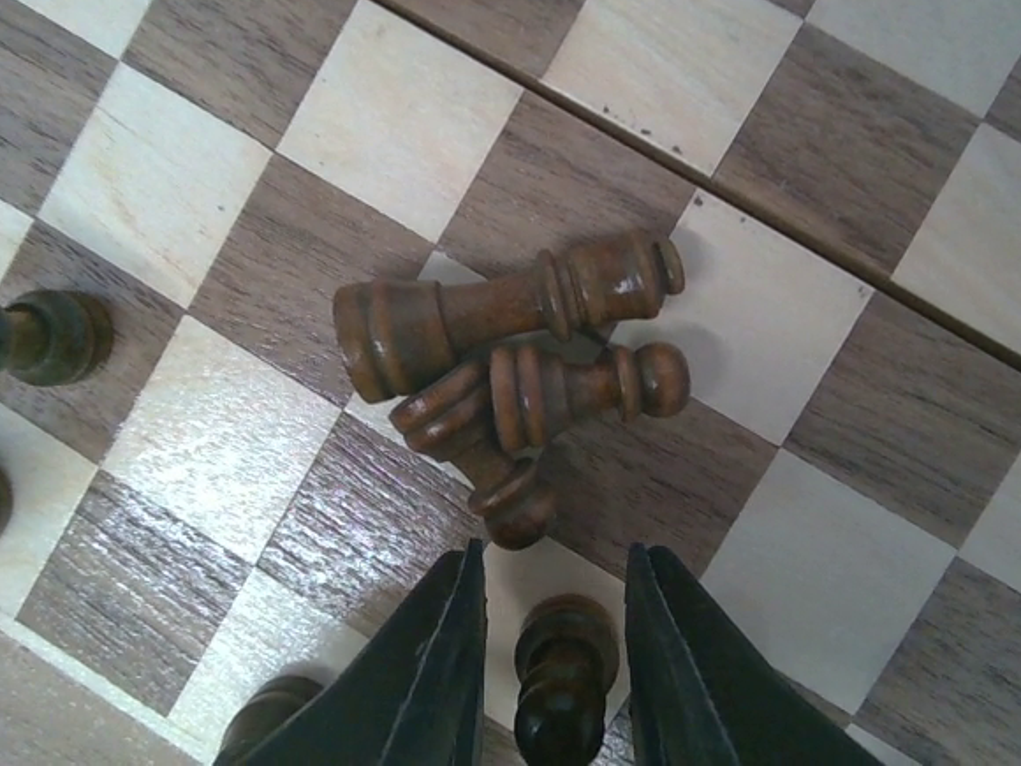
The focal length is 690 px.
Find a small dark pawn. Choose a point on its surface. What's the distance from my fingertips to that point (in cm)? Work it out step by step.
Where the fingertips would meet: at (555, 585), depth ~ 9.6 cm
Small dark pawn: at (51, 335), depth ~ 10.3 cm
Ahead = object depth - fingertip depth = 10.3 - 9.6 = 0.7 cm
Right of the fingertips ~ -7.6 cm
Down from the fingertips ~ -3.5 cm
Total distance = sqrt(ahead**2 + right**2 + down**2) = sqrt(0.7**2 + (-7.6)**2 + (-3.5)**2) = 8.4 cm
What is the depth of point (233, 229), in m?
0.111
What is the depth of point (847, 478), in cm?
10.4
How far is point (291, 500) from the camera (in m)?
0.110
